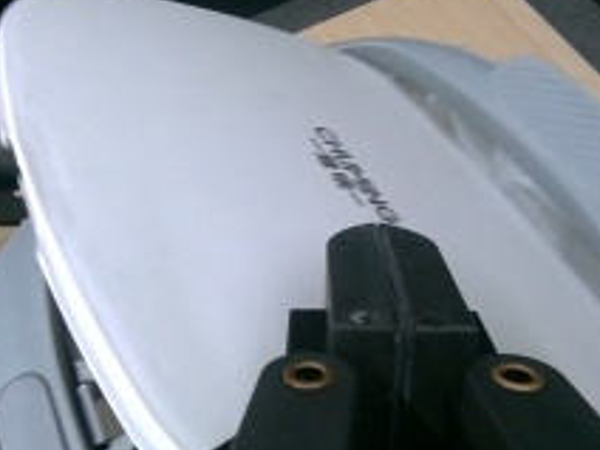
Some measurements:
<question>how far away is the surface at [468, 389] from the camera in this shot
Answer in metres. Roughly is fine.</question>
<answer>0.07 m</answer>
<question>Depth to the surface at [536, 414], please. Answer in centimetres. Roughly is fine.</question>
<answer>6 cm</answer>
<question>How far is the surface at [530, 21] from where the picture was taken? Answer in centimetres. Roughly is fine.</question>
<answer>55 cm</answer>
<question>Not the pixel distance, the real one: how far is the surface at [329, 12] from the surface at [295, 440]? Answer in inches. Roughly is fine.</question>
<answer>61 in</answer>
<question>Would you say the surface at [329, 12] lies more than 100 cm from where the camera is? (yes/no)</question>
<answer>Yes</answer>
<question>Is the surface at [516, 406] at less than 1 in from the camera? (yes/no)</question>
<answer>No</answer>
